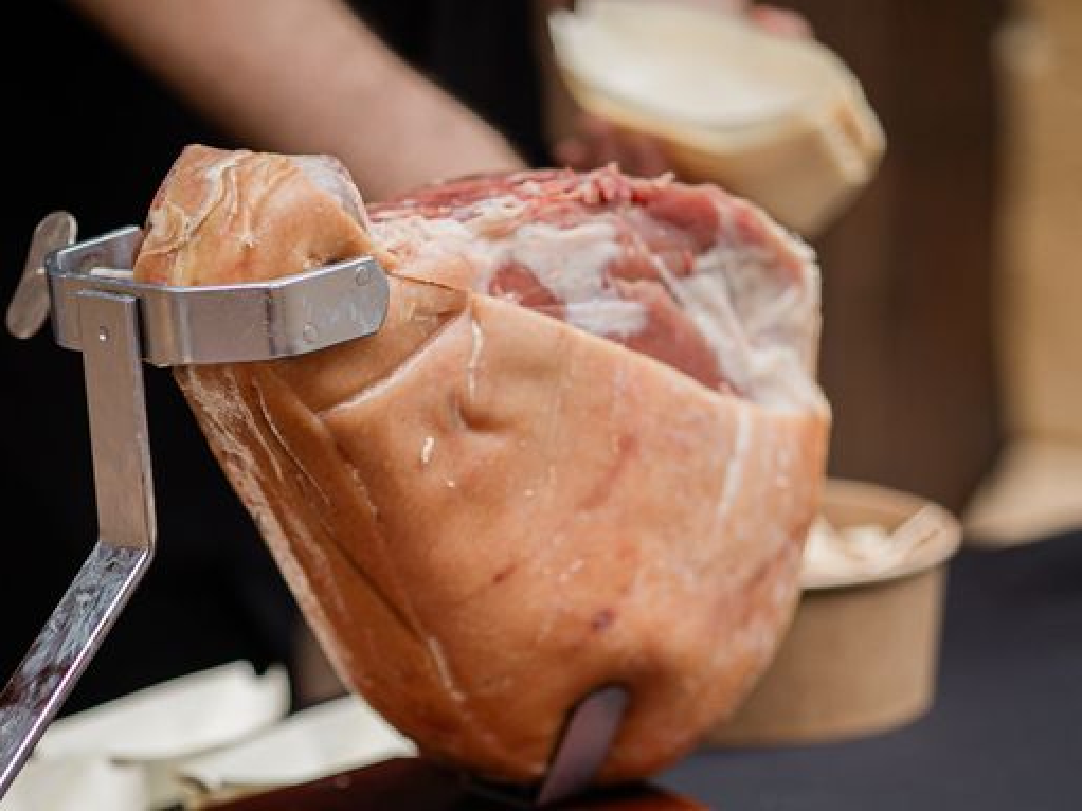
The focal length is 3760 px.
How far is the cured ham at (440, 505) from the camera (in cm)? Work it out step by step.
Endpoints: (138, 275), (820, 275)
Real size ~ 28.9 cm
Apparent size = 820 - 138 = 682 px
Depth = focal length * real size / apparent size = 3760 * 28.9 / 682 = 159.3 cm
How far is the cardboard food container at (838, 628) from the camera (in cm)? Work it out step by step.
Endpoints: (912, 495), (795, 745)
Real size ~ 14.3 cm
Apparent size = sqrt((912 - 795)**2 + (745 - 495)**2) = 276 px
Depth = focal length * real size / apparent size = 3760 * 14.3 / 276 = 194.8 cm
